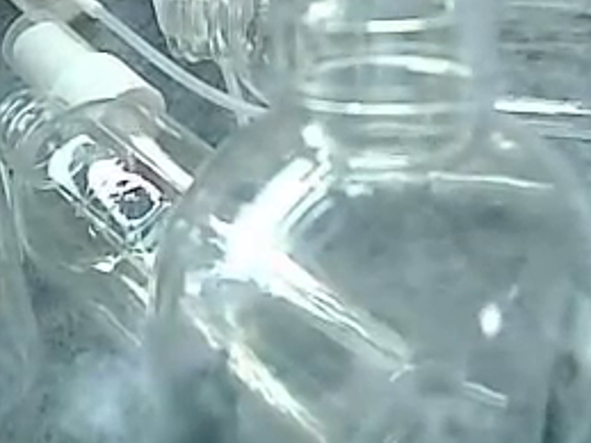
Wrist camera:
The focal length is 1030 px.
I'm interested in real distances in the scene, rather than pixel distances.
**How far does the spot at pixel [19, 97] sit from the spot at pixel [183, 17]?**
About 1.9 inches.

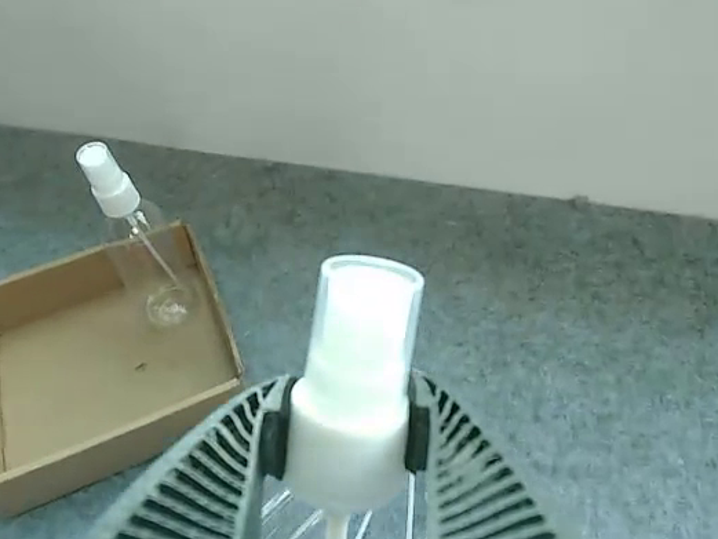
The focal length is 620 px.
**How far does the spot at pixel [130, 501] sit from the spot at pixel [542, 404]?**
About 13.1 inches.

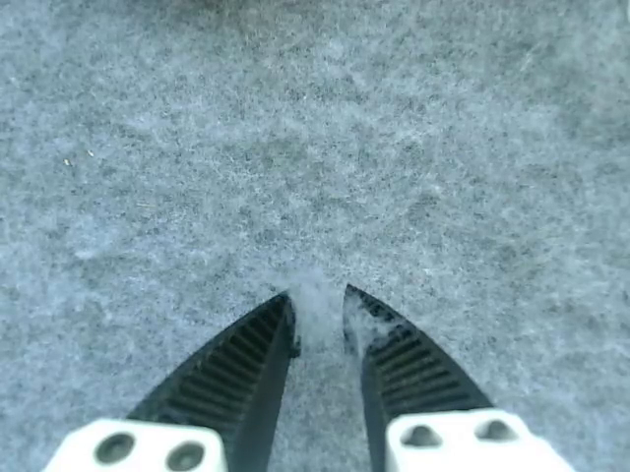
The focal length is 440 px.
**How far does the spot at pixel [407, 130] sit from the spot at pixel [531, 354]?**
About 3.0 inches.

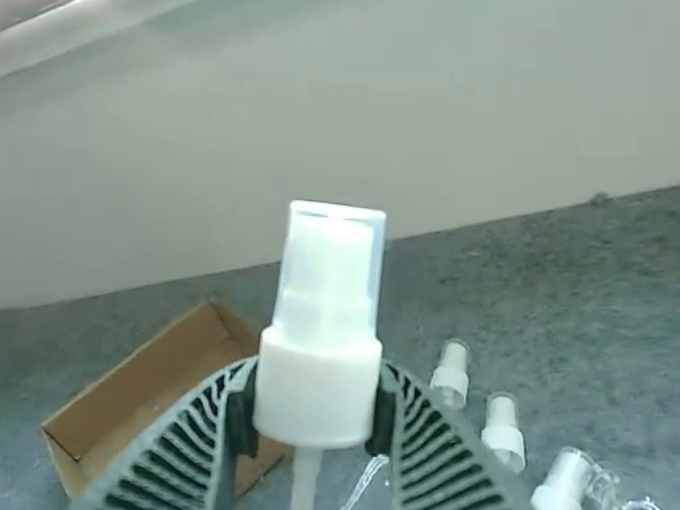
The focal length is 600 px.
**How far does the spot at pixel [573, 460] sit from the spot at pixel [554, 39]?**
About 10.7 inches.

